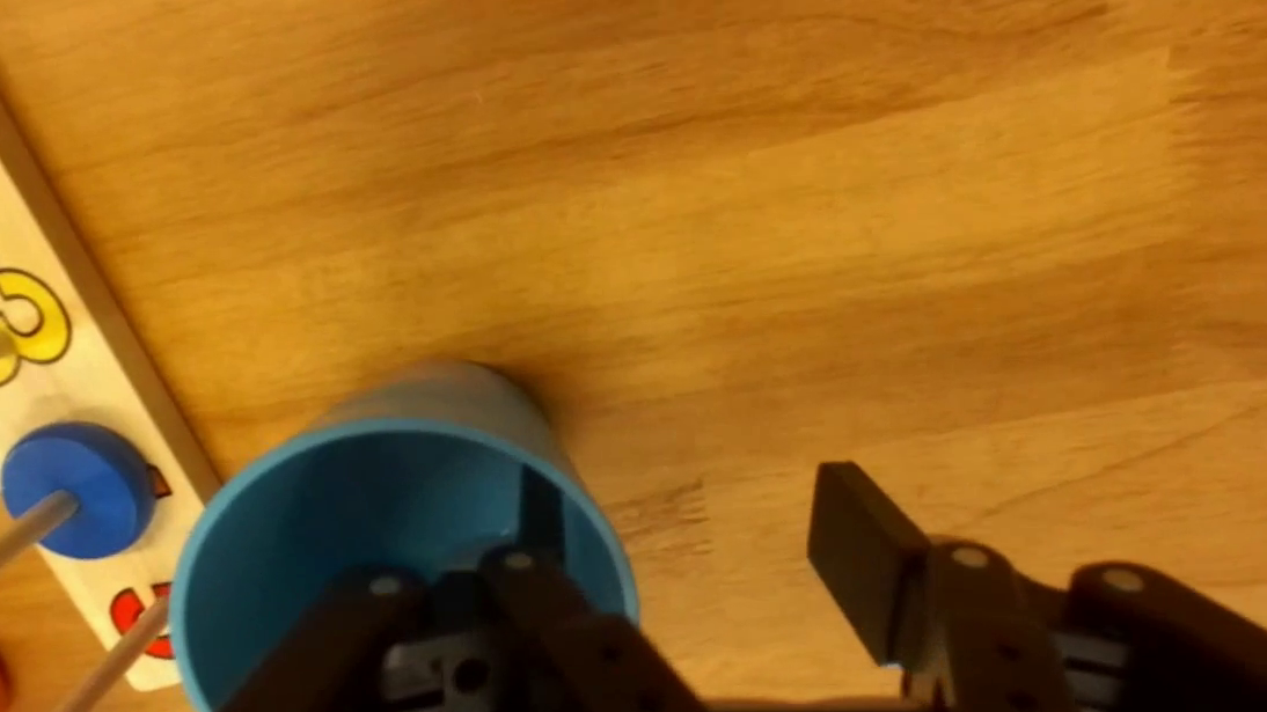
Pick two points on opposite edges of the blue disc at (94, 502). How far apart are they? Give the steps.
Physical size ≈ 3.7 cm
Opposite edges: (27, 435), (134, 542)
Apparent size = √((134 - 27)² + (542 - 435)²) = 151 px
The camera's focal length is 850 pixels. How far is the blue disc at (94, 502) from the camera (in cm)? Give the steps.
Depth = focal length · physical size / apparent size = 850 · 3.7 / 151 = 20.8 cm
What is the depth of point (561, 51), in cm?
18.5
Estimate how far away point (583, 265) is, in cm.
20.2
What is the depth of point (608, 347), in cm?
21.0
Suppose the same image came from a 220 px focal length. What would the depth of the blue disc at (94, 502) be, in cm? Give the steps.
Depth = focal length · physical size / apparent size = 220 · 3.7 / 151 = 5.4 cm
